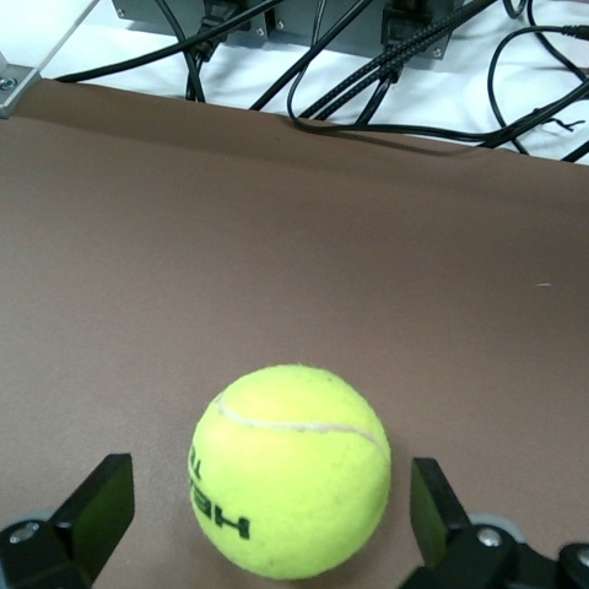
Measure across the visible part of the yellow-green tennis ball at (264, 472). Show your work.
Real size ≈ 6.1 cm
Edge pixels: (189, 472), (389, 472)
Size in pixels = 389 − 189 = 200 px
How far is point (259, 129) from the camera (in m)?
0.286
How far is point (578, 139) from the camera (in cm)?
27.6
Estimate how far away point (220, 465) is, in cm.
13.6
